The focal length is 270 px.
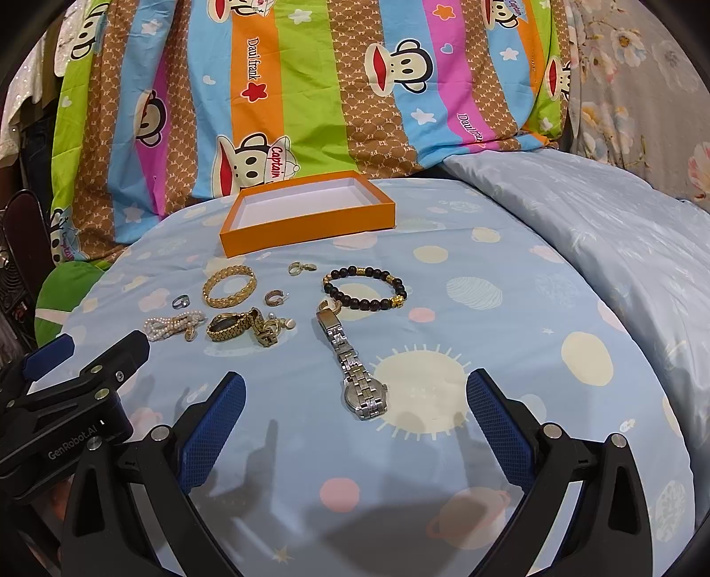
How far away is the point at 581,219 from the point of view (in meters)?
0.266

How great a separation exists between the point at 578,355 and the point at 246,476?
0.236m

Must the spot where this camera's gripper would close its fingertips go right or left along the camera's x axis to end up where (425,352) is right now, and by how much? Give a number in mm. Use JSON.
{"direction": "right", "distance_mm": 45}

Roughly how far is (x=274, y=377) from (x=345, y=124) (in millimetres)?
604

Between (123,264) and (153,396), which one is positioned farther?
(123,264)

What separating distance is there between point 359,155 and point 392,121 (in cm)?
13.3

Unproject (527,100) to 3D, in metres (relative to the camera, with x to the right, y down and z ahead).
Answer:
(0.547, -0.634, 0.577)

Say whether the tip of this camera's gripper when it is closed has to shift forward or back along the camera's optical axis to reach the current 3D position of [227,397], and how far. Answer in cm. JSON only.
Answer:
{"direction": "back", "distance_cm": 3.7}

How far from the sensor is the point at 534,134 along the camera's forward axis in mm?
667

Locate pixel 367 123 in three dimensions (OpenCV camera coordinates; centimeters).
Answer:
(2.7, -41.8, 56.0)

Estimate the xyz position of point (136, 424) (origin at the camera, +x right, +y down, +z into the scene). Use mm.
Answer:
(-157, 90, 133)

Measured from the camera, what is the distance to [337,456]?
127 mm

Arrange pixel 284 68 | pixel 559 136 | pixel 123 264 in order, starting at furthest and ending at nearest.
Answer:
pixel 559 136 > pixel 284 68 > pixel 123 264

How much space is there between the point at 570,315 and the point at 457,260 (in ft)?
0.409

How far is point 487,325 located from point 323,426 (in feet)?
0.446

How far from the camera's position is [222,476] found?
0.115 meters

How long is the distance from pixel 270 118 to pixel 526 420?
72.2cm

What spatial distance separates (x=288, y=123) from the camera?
0.551 m

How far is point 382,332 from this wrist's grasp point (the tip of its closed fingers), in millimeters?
67

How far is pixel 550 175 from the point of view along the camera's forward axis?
1.430 ft

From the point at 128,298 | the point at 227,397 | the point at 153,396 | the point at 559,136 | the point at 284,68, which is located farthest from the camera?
the point at 559,136

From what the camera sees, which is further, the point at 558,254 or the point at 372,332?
the point at 558,254

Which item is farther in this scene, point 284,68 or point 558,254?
point 284,68

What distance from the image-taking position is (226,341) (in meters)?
0.195

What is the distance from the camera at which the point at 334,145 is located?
58.2cm

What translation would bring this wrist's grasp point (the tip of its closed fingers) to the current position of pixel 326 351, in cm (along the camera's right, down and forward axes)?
(-2.1, -0.1, 5.5)

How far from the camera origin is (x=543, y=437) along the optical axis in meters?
0.060
